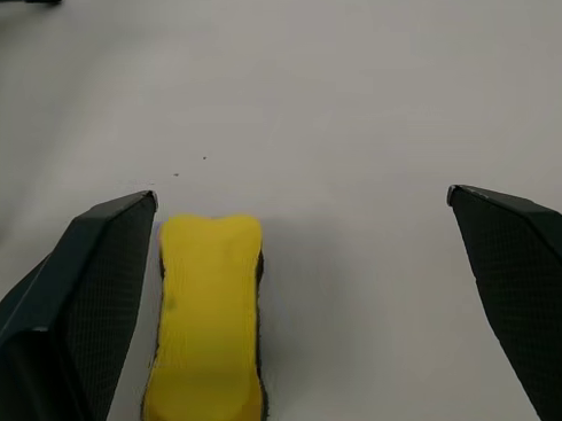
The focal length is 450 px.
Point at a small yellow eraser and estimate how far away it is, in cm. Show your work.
Location: (202, 318)
Opposite edges: (157, 328), (258, 328)
Apparent span = 258 − 157 = 101 px
True span ≈ 3.1 cm
Depth = focal length × true span ÷ apparent span = 450 × 3.1 ÷ 101 = 13.8 cm
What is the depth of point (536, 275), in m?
0.07
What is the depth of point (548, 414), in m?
0.07
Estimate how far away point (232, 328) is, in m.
0.14
